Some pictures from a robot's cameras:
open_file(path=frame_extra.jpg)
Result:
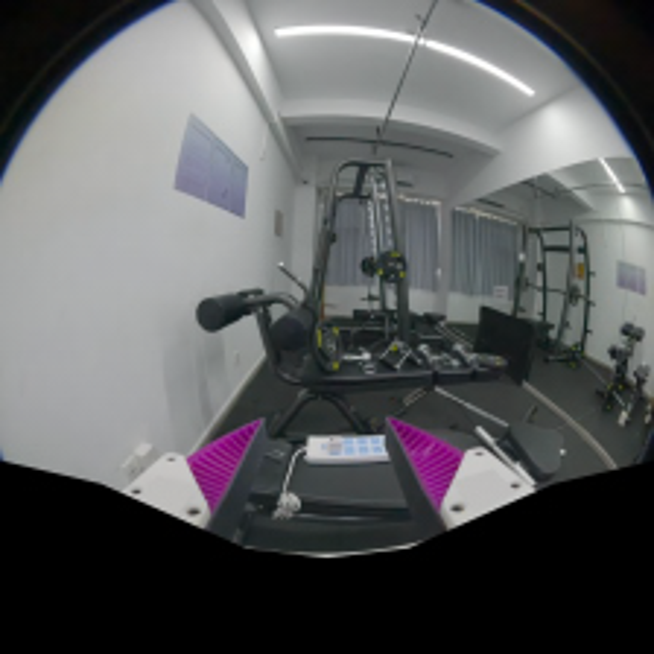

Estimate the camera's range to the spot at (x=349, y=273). ~4.83 meters
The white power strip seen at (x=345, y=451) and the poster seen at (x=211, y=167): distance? ~1.58 meters
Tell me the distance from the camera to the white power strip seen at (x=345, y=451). ~0.72 meters
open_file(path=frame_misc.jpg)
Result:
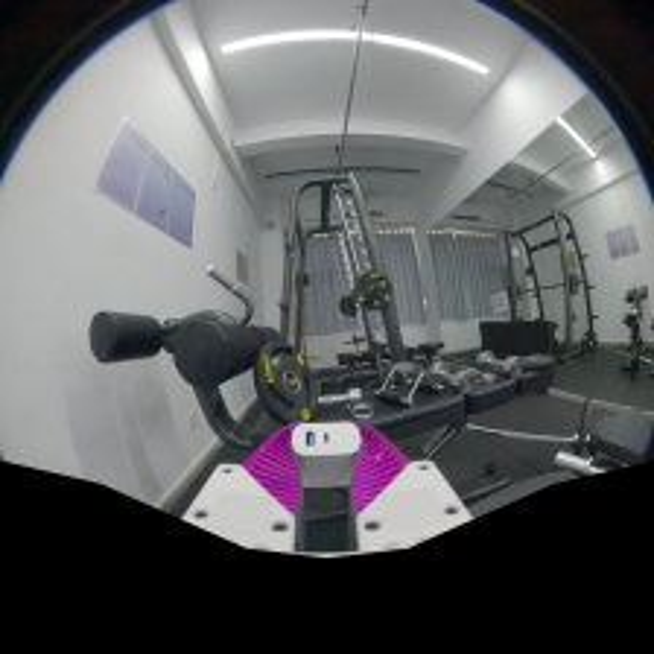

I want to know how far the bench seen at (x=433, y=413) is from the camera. ~0.67 meters
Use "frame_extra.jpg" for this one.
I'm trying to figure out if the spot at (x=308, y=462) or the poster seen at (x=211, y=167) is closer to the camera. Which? the spot at (x=308, y=462)
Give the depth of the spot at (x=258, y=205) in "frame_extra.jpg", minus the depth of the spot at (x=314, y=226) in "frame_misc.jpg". -1.76 meters
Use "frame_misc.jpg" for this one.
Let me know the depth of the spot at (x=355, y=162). ~3.09 meters
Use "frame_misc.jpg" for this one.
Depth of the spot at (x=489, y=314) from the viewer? ~4.57 meters
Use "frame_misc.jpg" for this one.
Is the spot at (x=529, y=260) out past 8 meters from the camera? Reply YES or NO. NO
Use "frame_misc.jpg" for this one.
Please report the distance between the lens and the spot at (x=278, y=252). ~3.90 meters
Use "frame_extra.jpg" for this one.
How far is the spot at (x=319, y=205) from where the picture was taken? ~4.23 meters
